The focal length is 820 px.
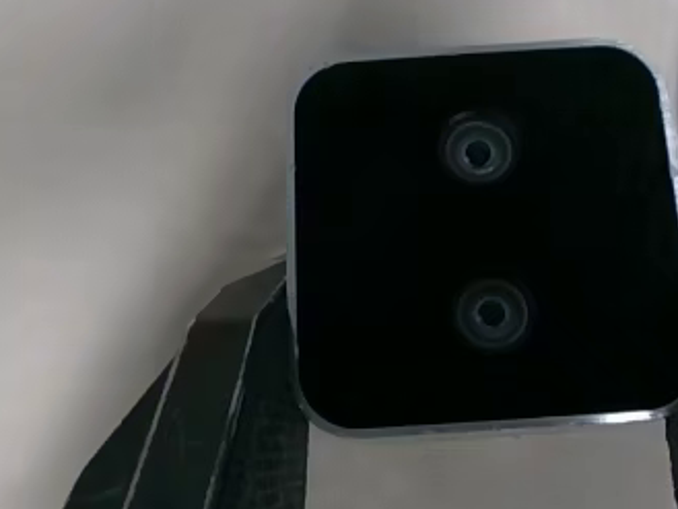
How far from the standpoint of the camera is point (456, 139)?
86mm

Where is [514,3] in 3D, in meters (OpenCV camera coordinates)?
(0.031, -0.045, 0.142)

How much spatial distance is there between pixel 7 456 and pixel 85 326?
1.9 cm

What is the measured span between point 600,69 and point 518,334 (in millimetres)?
31

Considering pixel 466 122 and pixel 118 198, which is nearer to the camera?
pixel 466 122

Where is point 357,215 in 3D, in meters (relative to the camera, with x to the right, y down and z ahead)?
(0.002, -0.004, 0.085)

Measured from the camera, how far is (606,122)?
0.085 metres

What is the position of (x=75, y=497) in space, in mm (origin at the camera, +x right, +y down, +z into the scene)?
(-20, 19, 66)

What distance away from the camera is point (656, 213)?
0.268 ft

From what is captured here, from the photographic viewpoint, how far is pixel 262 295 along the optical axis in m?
0.086

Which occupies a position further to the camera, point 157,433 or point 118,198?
point 118,198

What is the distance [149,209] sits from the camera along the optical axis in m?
0.121

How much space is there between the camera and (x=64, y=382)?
0.113m

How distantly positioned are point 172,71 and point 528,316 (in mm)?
74

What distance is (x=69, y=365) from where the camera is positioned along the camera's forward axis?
11.4 centimetres

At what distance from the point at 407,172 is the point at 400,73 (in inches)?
0.45

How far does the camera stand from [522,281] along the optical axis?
8.1cm

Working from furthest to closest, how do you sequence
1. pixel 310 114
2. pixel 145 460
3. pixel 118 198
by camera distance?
pixel 118 198, pixel 310 114, pixel 145 460

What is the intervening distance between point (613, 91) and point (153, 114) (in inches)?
2.77

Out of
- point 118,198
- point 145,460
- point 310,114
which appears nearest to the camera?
point 145,460

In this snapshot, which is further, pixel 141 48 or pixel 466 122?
pixel 141 48

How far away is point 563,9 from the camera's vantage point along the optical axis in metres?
0.142

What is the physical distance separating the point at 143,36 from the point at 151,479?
0.084 metres
